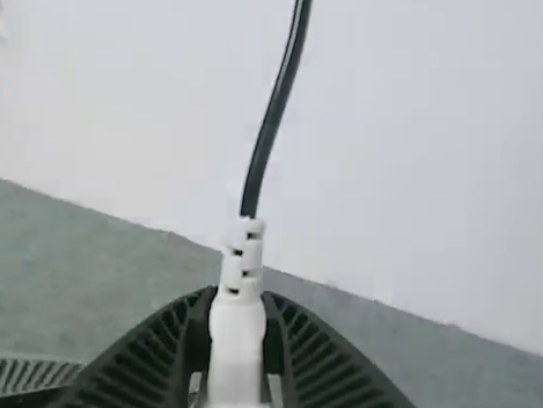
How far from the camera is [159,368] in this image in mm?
96

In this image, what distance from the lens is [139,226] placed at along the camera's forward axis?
0.61 metres

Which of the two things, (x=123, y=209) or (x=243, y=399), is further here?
(x=123, y=209)

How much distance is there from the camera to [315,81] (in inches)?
18.51

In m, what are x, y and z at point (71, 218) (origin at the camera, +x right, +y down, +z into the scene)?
(-0.234, 0.017, 0.614)

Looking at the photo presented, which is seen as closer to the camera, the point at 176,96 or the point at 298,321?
the point at 298,321

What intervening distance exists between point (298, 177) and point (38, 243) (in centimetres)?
28.6

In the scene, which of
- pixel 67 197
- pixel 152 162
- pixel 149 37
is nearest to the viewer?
pixel 149 37

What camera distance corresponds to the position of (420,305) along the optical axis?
1.680ft

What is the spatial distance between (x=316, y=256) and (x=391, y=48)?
0.22 m

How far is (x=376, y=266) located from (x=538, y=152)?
17.9 centimetres

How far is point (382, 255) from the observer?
0.51 m

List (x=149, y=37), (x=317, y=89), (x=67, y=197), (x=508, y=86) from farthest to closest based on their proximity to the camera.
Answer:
(x=67, y=197), (x=149, y=37), (x=317, y=89), (x=508, y=86)

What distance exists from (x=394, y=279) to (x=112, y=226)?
0.32m

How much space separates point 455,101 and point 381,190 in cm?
10.3

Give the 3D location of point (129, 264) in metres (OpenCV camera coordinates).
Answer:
(-0.147, 0.063, 0.541)

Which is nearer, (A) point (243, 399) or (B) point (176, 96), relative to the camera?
(A) point (243, 399)

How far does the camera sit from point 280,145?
0.51 metres

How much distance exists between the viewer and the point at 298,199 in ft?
1.71

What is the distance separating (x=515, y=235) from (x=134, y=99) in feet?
1.30

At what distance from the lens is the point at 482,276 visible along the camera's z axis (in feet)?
1.56

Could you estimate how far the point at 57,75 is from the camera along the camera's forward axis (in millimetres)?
583

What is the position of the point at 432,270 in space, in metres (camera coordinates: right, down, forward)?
(0.152, 0.063, 0.493)
